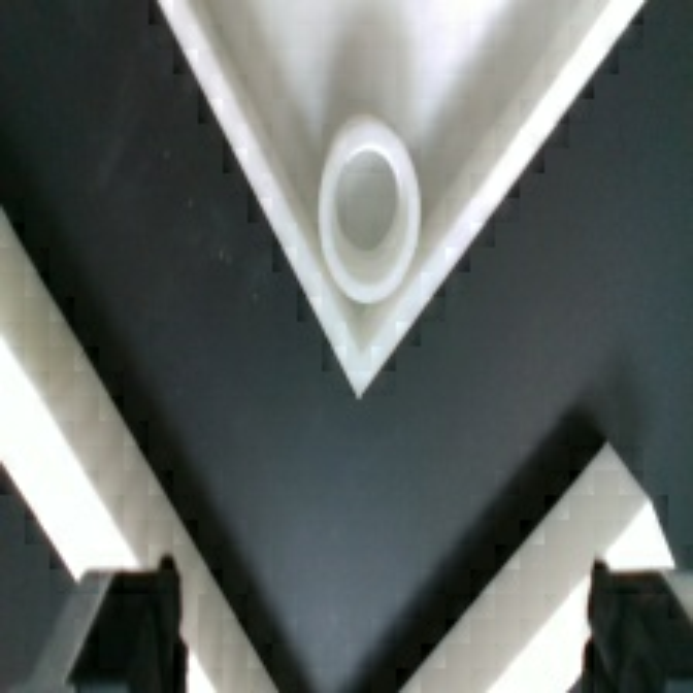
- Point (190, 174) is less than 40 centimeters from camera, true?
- yes
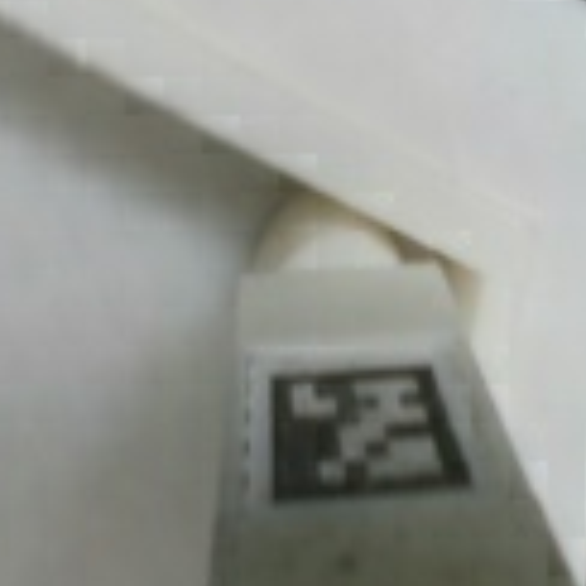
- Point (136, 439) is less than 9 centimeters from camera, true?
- no
